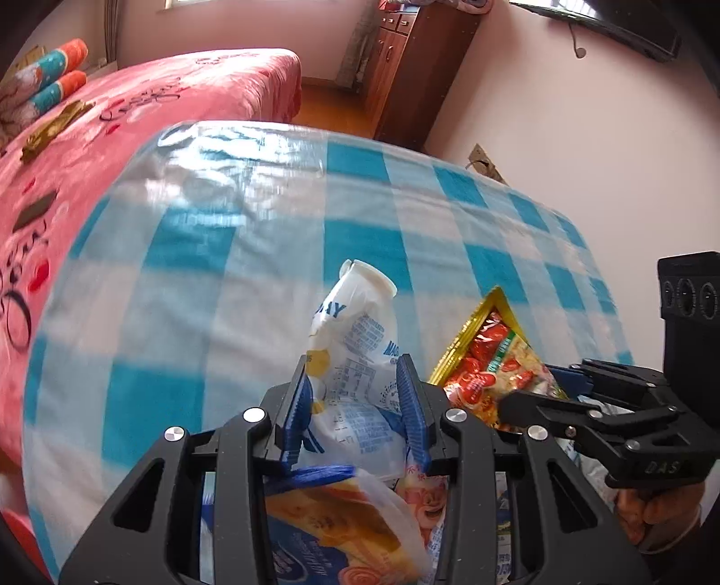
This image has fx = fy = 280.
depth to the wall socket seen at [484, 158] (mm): 917
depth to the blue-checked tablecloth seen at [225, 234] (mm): 158
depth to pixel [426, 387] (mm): 96
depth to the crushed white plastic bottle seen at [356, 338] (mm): 108
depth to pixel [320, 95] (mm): 1746
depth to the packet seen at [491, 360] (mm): 130
